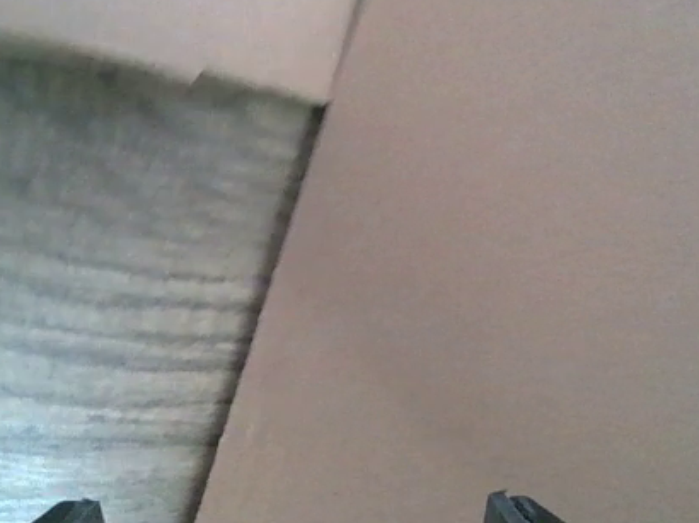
Prompt: Tell me if the surface at [377, 227] is nearer to the camera than 9 cm. Format: JSON
Response: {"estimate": false}

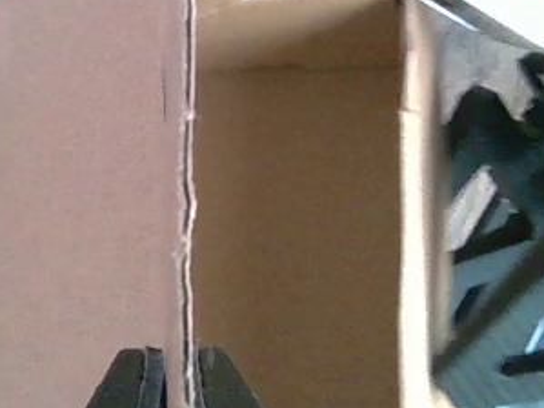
Prompt: Tell me if the surface at [406, 146] is nearer to the camera than 10 cm. Format: JSON
Response: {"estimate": false}

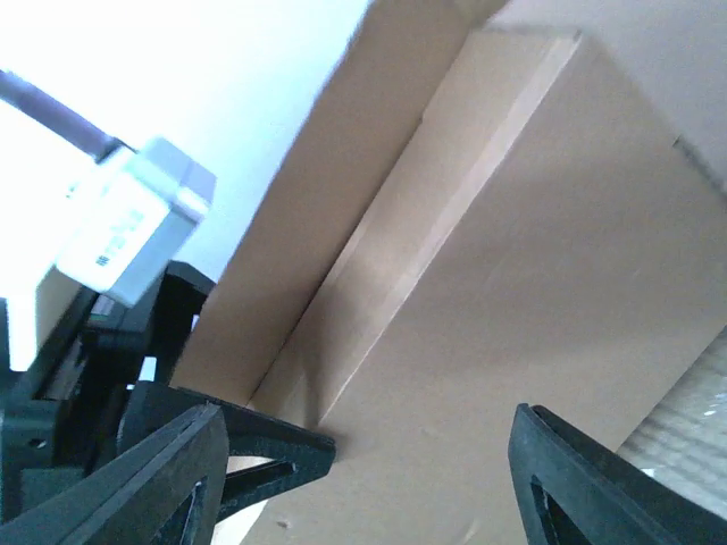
Prompt: Tell me if the surface at [450, 47] is nearer to the camera than 7 cm. Format: JSON
Response: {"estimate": false}

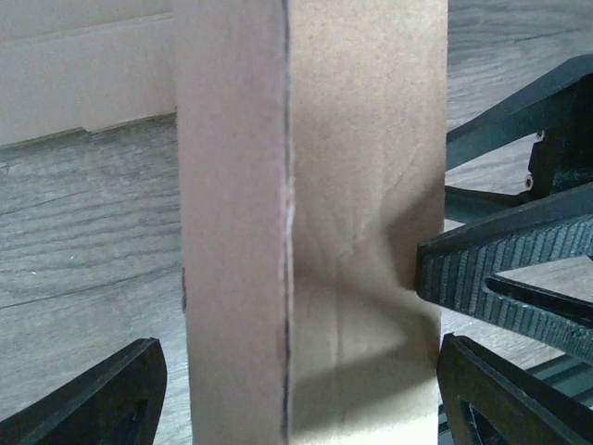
Prompt: Tell me if the surface at [132, 160] is nearer to the camera than 10 cm. Format: JSON
Response: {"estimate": false}

